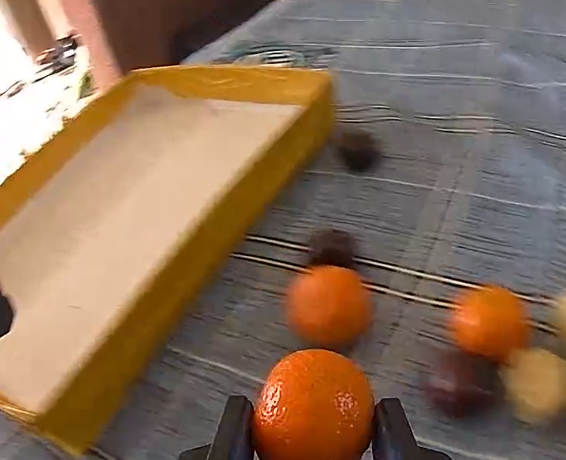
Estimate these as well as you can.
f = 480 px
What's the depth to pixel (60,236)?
Approximately 34.2 centimetres
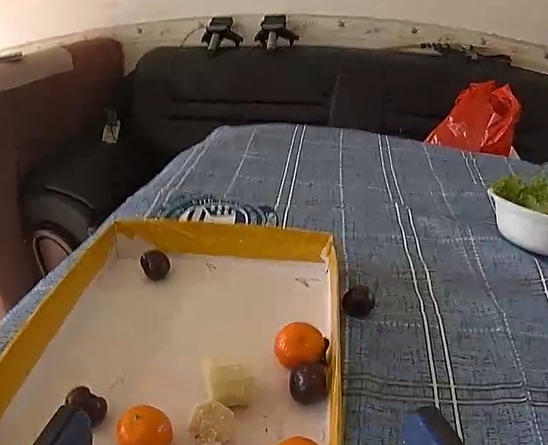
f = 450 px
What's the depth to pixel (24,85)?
Approximately 127.9 centimetres
